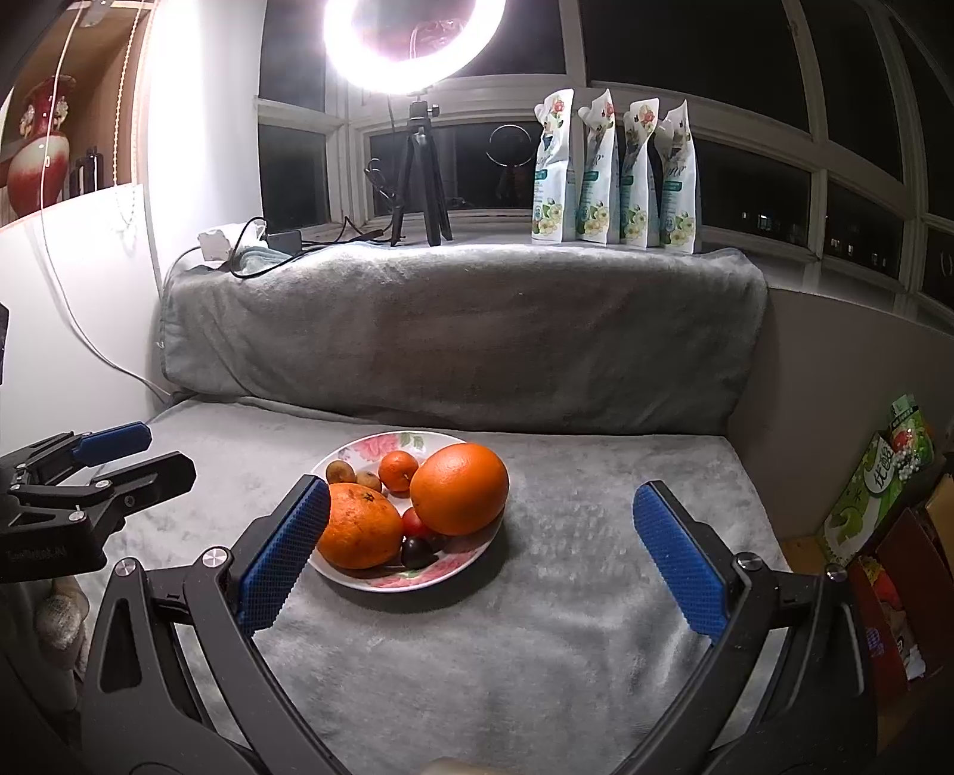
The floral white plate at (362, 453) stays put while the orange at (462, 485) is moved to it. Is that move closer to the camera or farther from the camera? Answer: Farther.
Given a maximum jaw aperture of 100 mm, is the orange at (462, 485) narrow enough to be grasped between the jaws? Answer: Yes.
